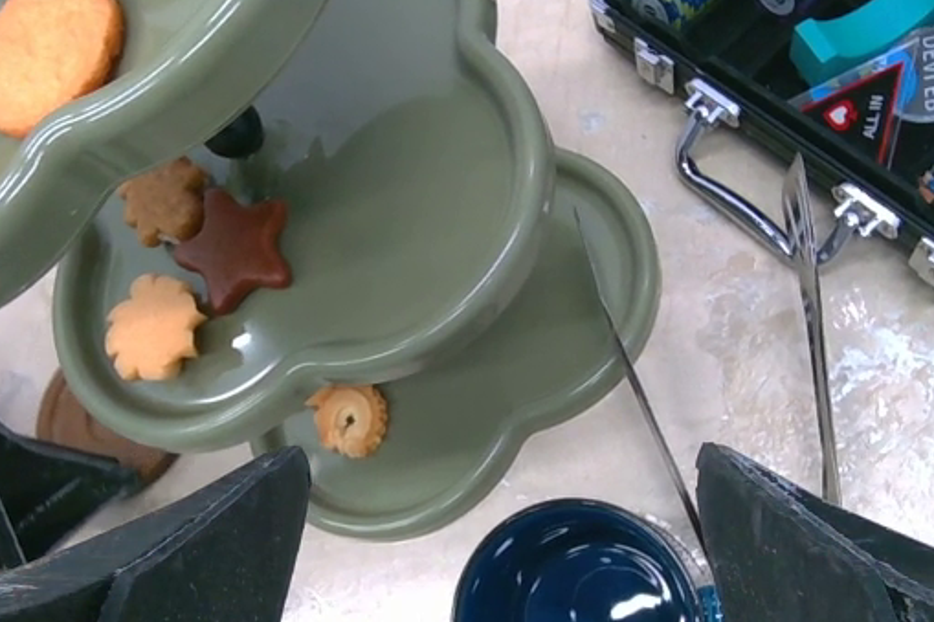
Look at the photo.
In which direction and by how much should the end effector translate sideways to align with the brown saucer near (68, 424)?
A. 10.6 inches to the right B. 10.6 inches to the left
B
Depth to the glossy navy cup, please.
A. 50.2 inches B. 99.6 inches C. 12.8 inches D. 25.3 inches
C
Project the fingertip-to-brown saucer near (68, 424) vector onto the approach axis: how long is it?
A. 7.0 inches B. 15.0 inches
A
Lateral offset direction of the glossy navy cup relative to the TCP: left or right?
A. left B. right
B
